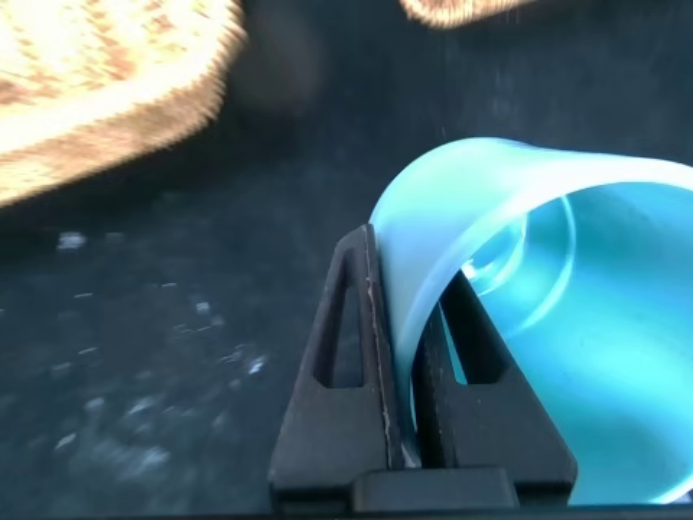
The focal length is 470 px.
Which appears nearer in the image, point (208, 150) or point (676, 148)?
point (208, 150)

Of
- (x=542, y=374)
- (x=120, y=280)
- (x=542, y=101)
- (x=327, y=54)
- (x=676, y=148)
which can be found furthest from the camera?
(x=676, y=148)

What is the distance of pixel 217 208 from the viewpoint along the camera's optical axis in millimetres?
197

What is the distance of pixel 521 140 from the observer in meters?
0.24

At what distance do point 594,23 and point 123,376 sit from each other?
0.966 feet

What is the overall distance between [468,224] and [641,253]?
0.08 meters

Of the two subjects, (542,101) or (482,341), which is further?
(542,101)

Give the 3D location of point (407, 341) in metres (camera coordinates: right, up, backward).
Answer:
(0.011, -0.014, -0.081)

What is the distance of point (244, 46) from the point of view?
0.649 feet

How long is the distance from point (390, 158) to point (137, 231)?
115 mm

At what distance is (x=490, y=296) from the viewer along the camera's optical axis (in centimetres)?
15.9

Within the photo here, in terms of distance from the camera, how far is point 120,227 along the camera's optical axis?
0.19m

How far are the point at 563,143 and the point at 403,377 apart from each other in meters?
0.22

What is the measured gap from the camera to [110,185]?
18.7cm

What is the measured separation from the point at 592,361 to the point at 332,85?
15.2 cm

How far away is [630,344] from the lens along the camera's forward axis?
0.419 ft

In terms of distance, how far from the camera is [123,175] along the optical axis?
0.19 m

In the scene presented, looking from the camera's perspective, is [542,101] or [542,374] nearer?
[542,374]

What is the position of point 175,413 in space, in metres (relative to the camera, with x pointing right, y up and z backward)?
(-0.071, -0.064, -0.193)

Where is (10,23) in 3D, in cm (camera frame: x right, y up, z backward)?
(-12.5, 8.8, -17.2)

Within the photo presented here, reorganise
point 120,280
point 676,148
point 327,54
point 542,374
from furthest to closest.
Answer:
point 676,148 > point 327,54 > point 120,280 > point 542,374

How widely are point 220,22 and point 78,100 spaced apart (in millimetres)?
45

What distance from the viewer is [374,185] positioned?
0.22 m
